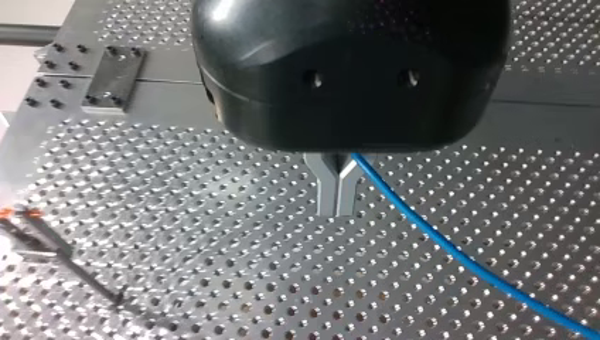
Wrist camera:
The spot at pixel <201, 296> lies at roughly 38.3 cm from the camera.
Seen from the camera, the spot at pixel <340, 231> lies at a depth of 41.9 cm.
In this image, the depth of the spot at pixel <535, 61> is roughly 53.1 cm.
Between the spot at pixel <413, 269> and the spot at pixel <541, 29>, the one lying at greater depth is the spot at pixel <541, 29>.
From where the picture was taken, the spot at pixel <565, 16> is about 57.4 cm away.
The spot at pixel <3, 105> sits 54.7 cm from the camera.
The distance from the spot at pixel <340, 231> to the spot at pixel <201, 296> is 14.2 cm.
